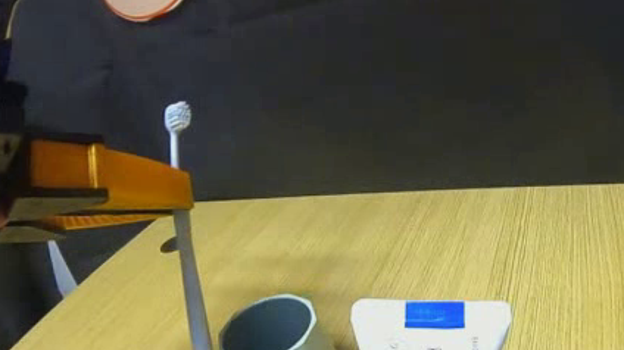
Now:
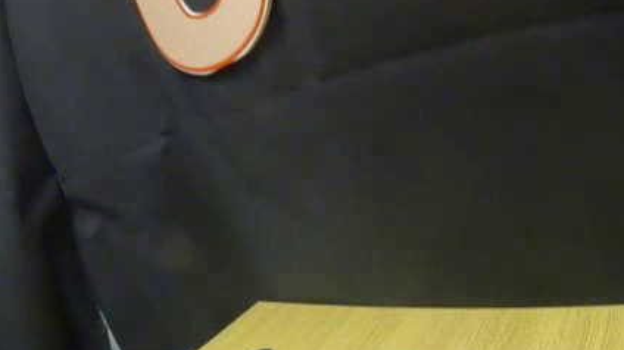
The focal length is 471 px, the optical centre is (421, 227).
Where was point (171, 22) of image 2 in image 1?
out of view
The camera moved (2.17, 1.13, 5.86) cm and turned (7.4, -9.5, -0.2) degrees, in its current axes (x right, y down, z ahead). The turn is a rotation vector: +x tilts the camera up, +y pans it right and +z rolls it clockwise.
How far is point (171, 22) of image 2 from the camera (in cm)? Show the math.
Match in image 1: out of view, so can't triangulate
Depth by eye: about 49.3 cm
